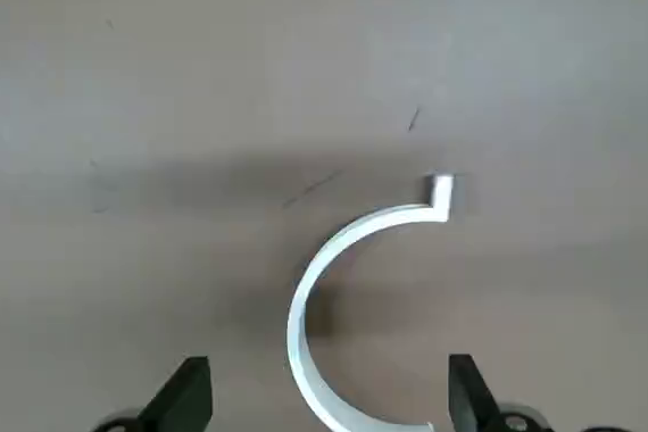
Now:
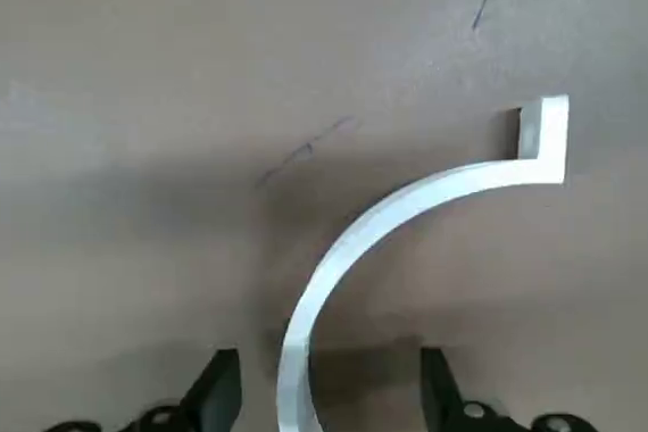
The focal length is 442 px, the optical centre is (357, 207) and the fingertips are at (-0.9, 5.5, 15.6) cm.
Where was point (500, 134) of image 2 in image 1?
[421, 189]
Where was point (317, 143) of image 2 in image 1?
[317, 186]
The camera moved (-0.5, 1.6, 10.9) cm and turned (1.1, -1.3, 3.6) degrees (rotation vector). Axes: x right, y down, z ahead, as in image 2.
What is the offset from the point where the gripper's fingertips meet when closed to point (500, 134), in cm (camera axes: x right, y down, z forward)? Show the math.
In image 1: (421, 189)
Lens distortion: small
With the camera's turn undone = (421, 189) rotated by (-1.1, 1.3, -3.6) degrees = (430, 193)
Shift in x = 430 - 500 = -70 px
Pixels from centre = 430 - 357 = 73 px
Depth = (focal length * move right - pixels from centre * move ahead) / shift = (442 * (-0.5) - 73 * 10.9) / (-70) = (-221 - 795.7) / (-70) = -1016.7 / (-70) = 14.5 cm
Right of the camera = (x - centre x) * depth / focal length = (500 - 357) * 14.5 / 442 = 4.7 cm
Down from the camera = (y - centre y) * depth / focal length = (134 - 207) * 14.5 / 442 = -2.4 cm
From the fingertips = (right, down, depth) - fingertips = (4.7, -2.4, 14.5) - (-0.9, 5.5, 15.6) = (5.6, -7.9, -1.1) cm
Between the fingers? no
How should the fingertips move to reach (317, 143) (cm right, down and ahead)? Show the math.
In image 1: (317, 186)
Lens distortion: small
With the camera's turn undone = (317, 186) rotated by (-1.1, 1.3, -3.6) degrees = (326, 197)
Shift in y = 197 - 143 = 54 px
Pixels from centre = 197 - 207 = -10 px
Depth = (focal length * move down - pixels from centre * move ahead) / shift = (442 * 1.6 - (-10) * 10.9) / 54 = (707.2 - (-109)) / 54 = 816.2 / 54 = 15.1 cm
Right of the camera = (x - centre x) * depth / focal length = (317 - 357) * 15.1 / 442 = -1.4 cm
Down from the camera = (y - centre y) * depth / focal length = (143 - 207) * 15.1 / 442 = -2.2 cm
From the fingertips = (right, down, depth) - fingertips = (-1.4, -2.2, 15.1) - (-0.9, 5.5, 15.6) = (-0.5, -7.7, -0.5) cm
Between the fingers? no
